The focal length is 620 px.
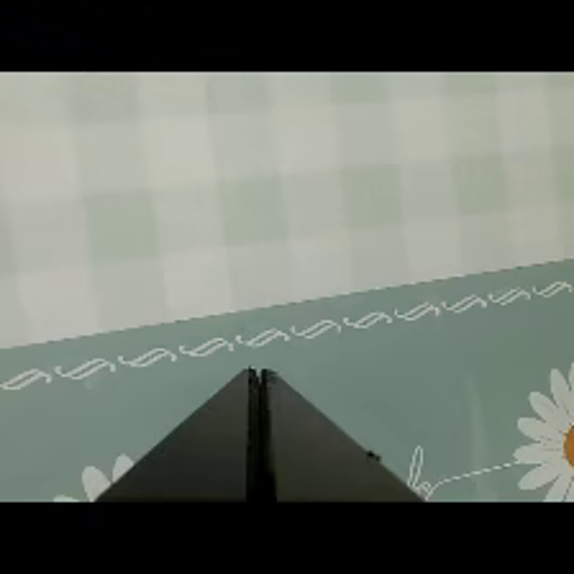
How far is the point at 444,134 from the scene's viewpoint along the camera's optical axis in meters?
0.408

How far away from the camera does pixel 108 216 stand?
0.353m

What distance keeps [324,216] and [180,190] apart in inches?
3.57

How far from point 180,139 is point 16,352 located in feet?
0.503

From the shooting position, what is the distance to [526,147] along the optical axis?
0.425 m

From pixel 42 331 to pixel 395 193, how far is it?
23.3 centimetres

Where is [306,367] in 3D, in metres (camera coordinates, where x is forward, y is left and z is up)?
(0.385, -0.024, -0.044)

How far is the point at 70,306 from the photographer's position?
348 mm

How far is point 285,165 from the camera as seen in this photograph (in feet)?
1.247

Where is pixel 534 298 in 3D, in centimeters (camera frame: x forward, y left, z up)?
(42.9, -18.6, -0.1)

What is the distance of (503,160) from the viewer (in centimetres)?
42.0

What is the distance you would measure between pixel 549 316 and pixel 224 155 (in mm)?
253

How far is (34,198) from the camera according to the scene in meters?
0.343

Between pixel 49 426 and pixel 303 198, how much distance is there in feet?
0.659

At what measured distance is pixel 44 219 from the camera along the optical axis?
344mm

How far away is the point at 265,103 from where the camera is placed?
376mm

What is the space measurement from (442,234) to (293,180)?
108 millimetres

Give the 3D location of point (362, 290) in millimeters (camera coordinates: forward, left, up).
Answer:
(395, -61, 4)
